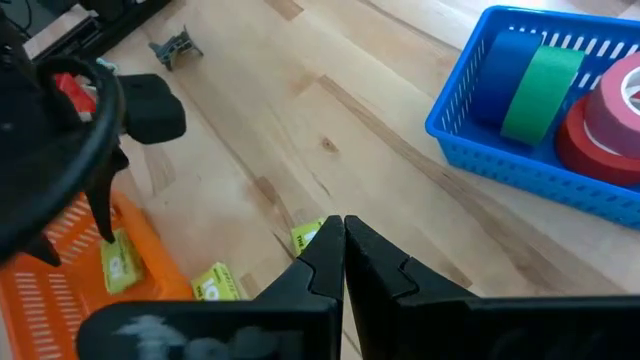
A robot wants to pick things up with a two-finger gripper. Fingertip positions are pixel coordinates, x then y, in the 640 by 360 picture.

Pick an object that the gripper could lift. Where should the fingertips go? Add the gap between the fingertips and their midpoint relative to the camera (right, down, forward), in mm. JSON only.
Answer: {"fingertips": [[155, 63], [199, 38]], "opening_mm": 65, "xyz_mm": [-176, -161, 403]}

